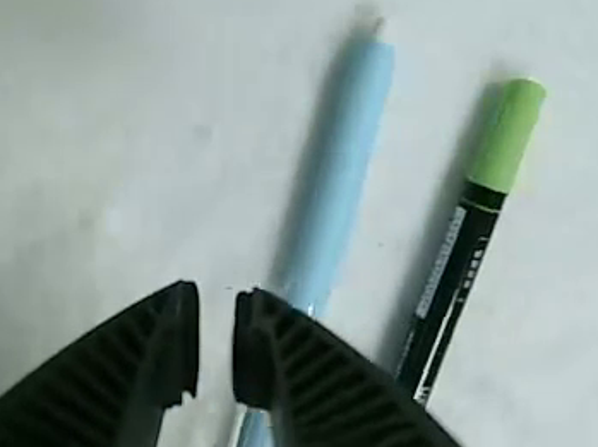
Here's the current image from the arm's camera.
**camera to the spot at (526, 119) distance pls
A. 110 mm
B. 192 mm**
B

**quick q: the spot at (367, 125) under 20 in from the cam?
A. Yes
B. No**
A

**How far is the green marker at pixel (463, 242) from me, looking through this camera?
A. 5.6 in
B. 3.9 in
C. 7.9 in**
C

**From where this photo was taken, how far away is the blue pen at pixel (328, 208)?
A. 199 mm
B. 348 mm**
A

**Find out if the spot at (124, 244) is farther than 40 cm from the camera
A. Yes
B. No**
B

